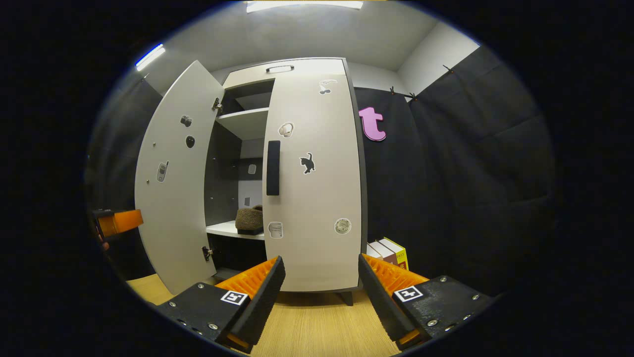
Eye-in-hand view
**In the actual world, the black handle seen at (273, 167) is how far from the spot at pixel (262, 69)? (in meters)**
0.540

**In the actual world, the spot at pixel (192, 128) is how far from the white shoe cabinet seen at (292, 67)? (in meters)**
0.463

**In the actual world, the spot at pixel (202, 153) is how far from the spot at pixel (213, 186)? (in meters)**
0.155

**In the actual world, the spot at pixel (343, 189) is how far from the spot at pixel (226, 103)? (in meters)**
0.621

**What's the distance from my viewpoint to the white shoe cabinet seen at (292, 67)? (in meters)**
0.476

**What's the distance from my viewpoint to the spot at pixel (262, 69)? (in meters)**
0.486

**Work out how far the black handle seen at (273, 167) is from the camera's viewpoint. (in meters)**
0.373

**Need depth of the spot at pixel (213, 186) from the camera. (in meters)**
0.519

